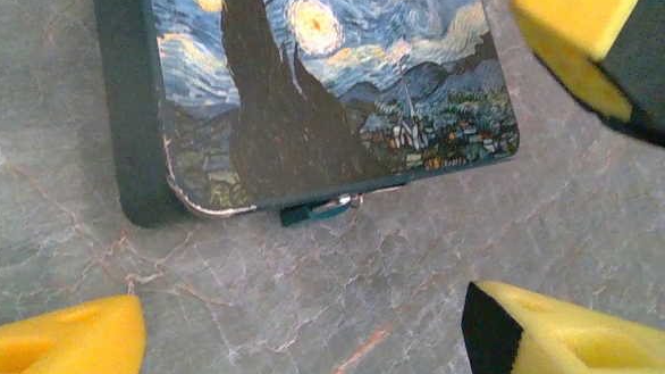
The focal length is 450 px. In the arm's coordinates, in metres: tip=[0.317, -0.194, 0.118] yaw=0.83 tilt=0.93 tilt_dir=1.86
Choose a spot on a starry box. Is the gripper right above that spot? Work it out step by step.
Starry box: at (313, 35)
Going straight down, the gripper lands at: (153, 295)
Gap right in the picture ≈ 0.027 m
Gap up in the picture ≈ 0.089 m
Picture right, in the arm's axes = (cos(yaw), sin(yaw)) = (cos(0.83), sin(0.83)) = (0.675, 0.738)
Picture up, in the arm's axes = (-sin(yaw), cos(yaw)) = (-0.738, 0.675)
Move = gap right × picture right + gap up × picture up = 0.027 × (0.675, 0.738) + 0.089 × (-0.738, 0.675) = (-0.047, 0.080) m
Goal = tip + move = (0.317, -0.194) + (-0.047, 0.080) = (0.270, -0.114) m
Distance to move = √((-0.047)² + 0.080²) = 0.093 m
Lined up (within 0.02 m)? 0.093 ≥ 0.02, so no
